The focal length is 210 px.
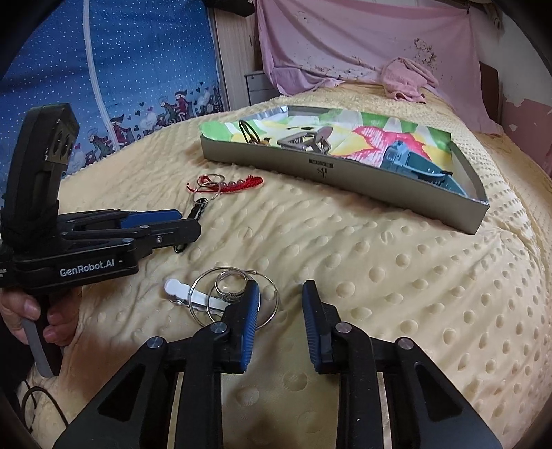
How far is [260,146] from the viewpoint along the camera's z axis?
206mm

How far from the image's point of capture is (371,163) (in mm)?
232

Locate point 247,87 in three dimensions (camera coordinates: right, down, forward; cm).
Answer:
(-21.7, -106.5, 127.6)

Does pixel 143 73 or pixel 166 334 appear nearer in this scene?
pixel 166 334

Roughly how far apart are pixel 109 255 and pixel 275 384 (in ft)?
0.34

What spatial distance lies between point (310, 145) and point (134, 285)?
205mm

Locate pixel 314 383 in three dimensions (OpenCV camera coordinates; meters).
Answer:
(0.017, 0.067, 0.077)

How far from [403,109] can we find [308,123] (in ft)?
1.59

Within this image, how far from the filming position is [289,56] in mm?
1050

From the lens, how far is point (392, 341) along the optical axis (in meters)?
0.09

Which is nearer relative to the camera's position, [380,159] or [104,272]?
[104,272]

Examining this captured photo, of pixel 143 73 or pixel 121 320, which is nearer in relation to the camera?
pixel 121 320

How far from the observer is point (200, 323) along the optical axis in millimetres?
113

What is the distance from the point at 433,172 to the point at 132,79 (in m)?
1.08

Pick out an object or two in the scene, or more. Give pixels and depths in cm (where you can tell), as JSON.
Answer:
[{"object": "tray", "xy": [345, 173], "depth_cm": 17.5}, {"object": "ring", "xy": [229, 295]}, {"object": "white clip", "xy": [188, 293], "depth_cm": 12.5}, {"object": "blue wardrobe cover", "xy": [104, 69]}]

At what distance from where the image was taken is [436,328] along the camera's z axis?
0.08 m

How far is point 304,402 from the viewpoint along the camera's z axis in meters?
0.07

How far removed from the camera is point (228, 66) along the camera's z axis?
106.6cm
